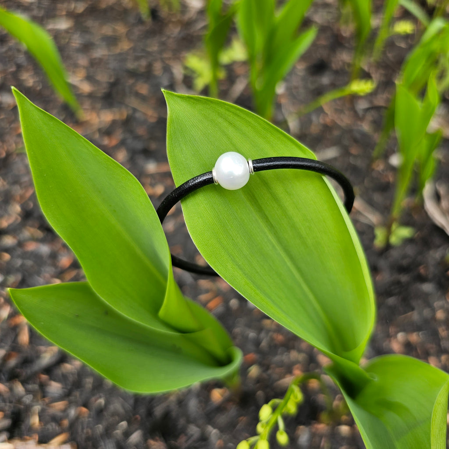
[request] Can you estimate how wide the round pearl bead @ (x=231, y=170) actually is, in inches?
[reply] Around 0.5 inches
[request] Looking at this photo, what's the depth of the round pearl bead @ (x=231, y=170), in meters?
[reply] Around 0.174 meters
